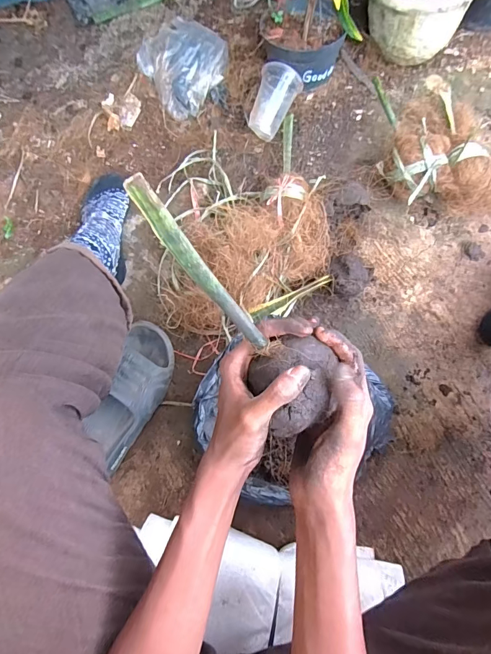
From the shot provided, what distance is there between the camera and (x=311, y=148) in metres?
0.803

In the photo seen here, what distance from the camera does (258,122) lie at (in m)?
0.773

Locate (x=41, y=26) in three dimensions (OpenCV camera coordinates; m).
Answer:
(-0.547, -0.806, 1.007)

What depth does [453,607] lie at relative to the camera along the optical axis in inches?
12.70

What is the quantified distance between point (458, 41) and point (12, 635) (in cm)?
126.8

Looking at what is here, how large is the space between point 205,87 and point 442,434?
82.1cm

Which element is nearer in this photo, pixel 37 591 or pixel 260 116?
pixel 37 591

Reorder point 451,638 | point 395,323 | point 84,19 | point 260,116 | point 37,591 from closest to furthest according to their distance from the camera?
1. point 37,591
2. point 451,638
3. point 395,323
4. point 260,116
5. point 84,19

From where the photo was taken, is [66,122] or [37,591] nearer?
[37,591]

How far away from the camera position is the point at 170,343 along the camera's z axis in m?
0.672

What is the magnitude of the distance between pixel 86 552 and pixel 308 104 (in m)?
0.884

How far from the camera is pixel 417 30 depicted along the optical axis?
0.758 meters

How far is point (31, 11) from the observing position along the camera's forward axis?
3.315ft

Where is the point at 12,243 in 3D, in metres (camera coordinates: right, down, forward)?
(-0.483, -0.174, 0.780)

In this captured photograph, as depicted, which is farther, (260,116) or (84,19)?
(84,19)

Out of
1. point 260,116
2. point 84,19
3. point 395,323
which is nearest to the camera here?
point 395,323

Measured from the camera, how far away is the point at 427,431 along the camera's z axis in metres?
0.621

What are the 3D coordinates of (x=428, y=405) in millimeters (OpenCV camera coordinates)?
(309, 133, 634)

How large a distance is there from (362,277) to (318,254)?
91 millimetres

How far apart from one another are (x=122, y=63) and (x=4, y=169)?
377mm

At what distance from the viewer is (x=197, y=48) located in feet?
2.588

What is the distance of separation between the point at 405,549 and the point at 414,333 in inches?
13.75

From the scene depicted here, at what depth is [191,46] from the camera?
0.786m
